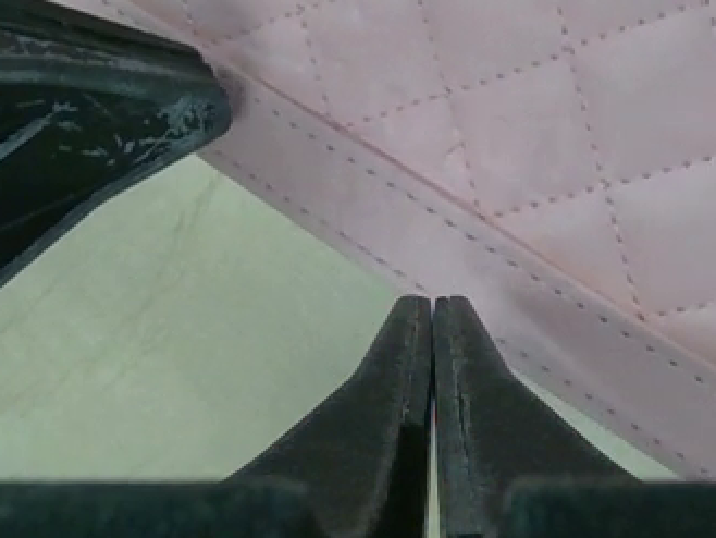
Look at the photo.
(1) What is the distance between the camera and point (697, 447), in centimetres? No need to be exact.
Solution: 16
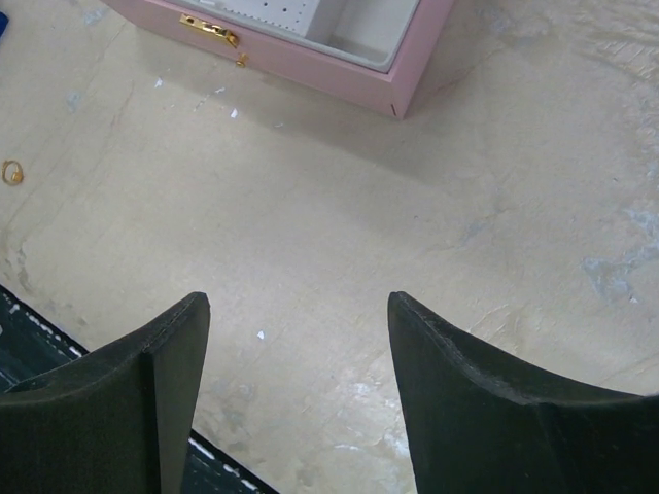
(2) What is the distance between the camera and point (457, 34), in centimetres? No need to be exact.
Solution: 29
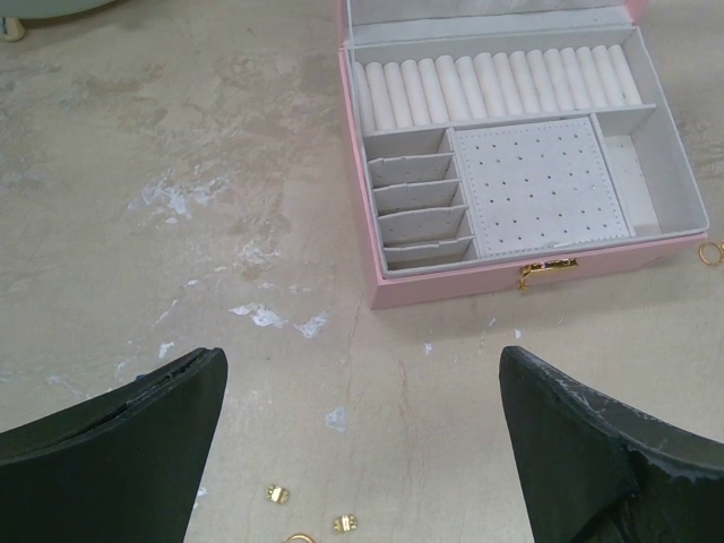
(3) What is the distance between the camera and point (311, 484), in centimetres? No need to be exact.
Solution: 33
